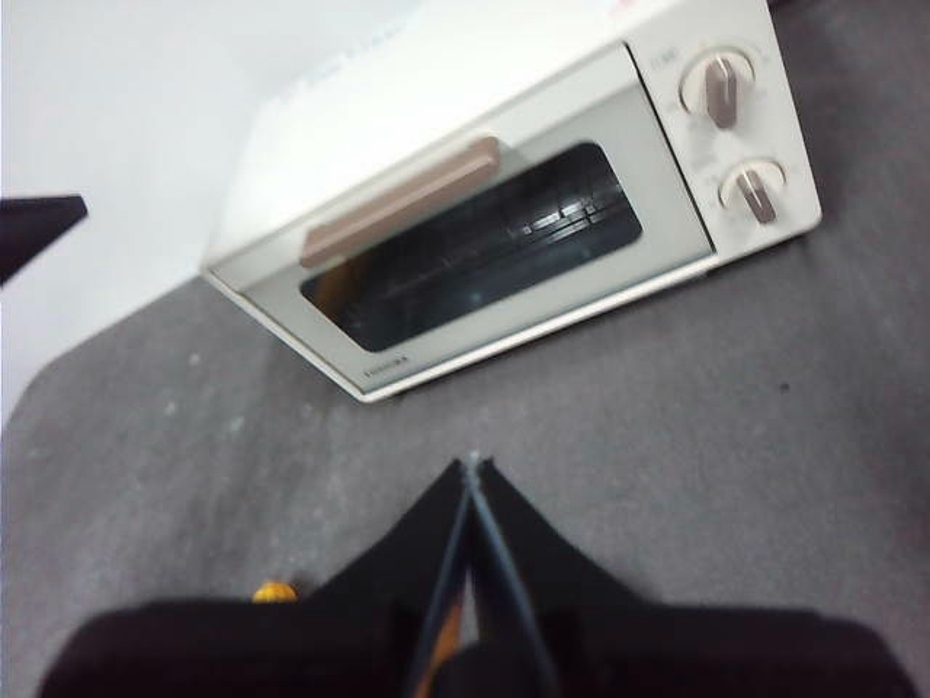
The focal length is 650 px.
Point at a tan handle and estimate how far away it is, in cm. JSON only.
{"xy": [470, 167], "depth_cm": 34.4}
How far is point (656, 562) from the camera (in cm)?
36.7
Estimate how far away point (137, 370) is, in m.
0.85
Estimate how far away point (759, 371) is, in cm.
40.1
